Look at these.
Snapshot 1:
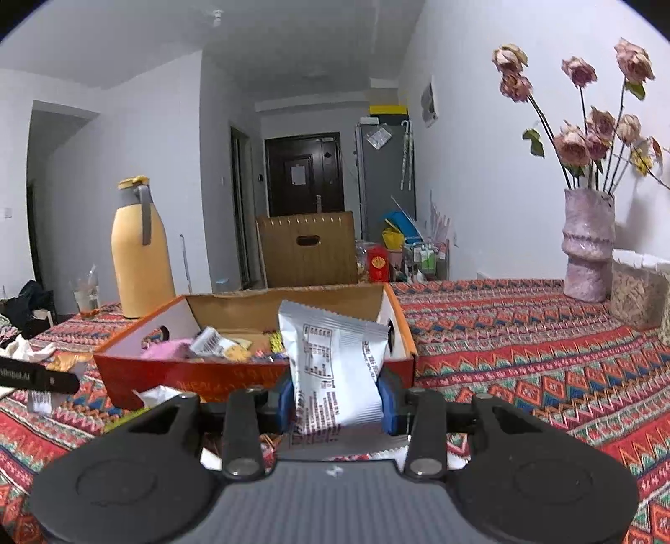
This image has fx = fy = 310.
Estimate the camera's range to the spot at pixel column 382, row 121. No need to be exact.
about 2.8 metres
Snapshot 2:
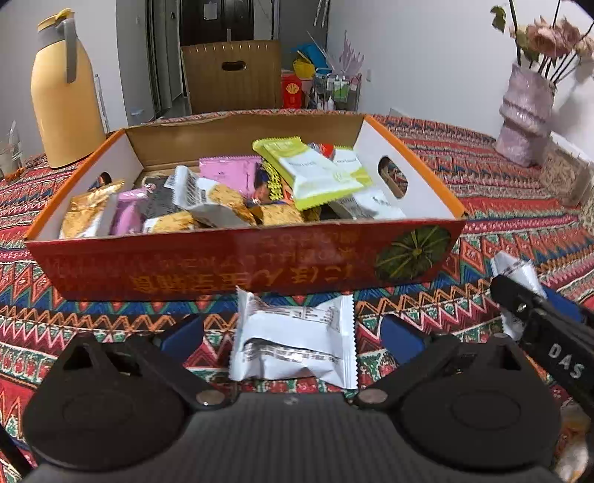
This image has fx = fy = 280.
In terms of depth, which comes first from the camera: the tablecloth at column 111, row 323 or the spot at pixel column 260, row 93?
the tablecloth at column 111, row 323
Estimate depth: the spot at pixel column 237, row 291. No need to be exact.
about 0.2 metres
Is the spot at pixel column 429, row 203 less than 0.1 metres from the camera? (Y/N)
N
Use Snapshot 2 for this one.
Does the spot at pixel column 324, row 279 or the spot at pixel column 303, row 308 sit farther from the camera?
the spot at pixel column 324, row 279
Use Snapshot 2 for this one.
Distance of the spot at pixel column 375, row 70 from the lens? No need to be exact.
about 1.4 metres
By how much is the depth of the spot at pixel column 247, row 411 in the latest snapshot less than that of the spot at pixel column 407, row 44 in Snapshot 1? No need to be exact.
2.2 metres
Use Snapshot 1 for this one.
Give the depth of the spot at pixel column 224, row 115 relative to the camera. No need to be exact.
about 2.9 metres
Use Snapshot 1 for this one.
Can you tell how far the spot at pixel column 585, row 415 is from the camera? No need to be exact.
about 0.2 metres
